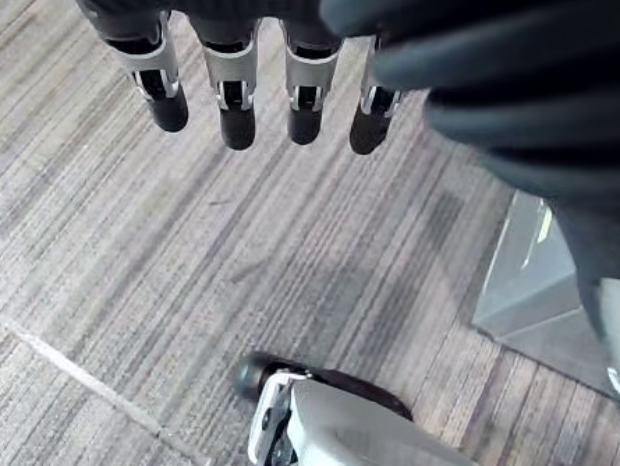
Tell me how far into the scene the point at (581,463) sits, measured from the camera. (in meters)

Around 0.46 meters

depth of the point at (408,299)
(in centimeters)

Around 52 centimeters

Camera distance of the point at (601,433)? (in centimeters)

Around 47 centimeters

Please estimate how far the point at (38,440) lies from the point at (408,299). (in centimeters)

Around 46 centimeters

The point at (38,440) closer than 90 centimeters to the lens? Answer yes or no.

Yes

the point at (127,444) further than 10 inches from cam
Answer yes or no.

Yes

